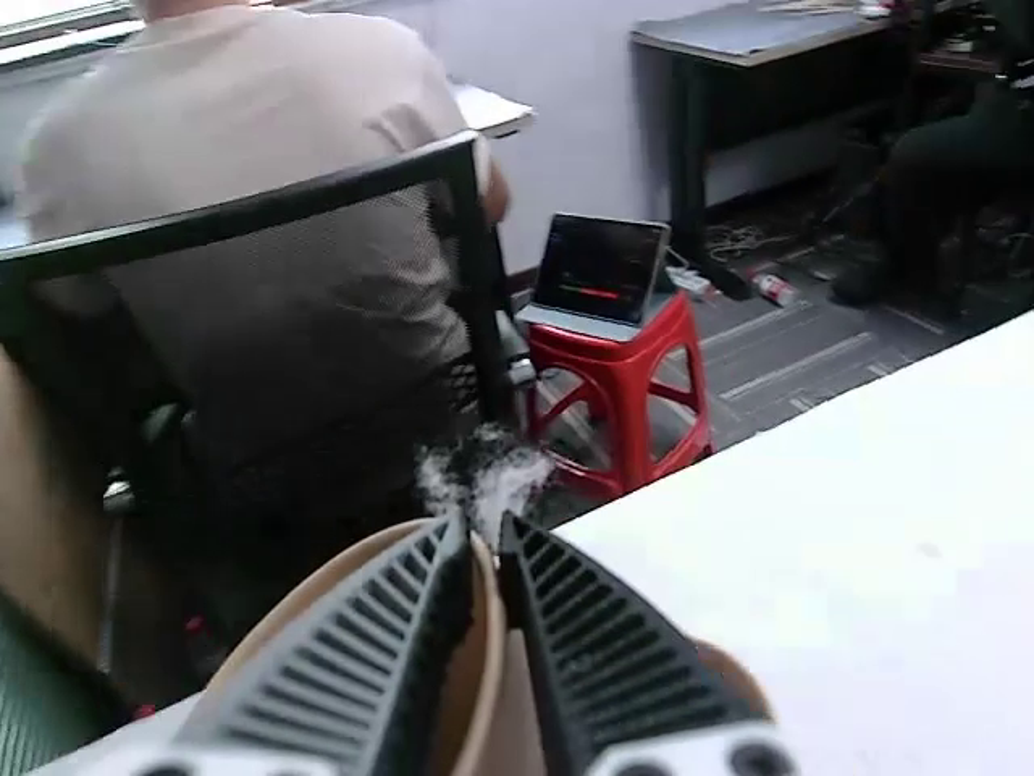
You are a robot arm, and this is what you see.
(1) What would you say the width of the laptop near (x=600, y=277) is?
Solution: about 0.25 m
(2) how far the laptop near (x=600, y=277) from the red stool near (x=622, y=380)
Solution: about 0.20 m
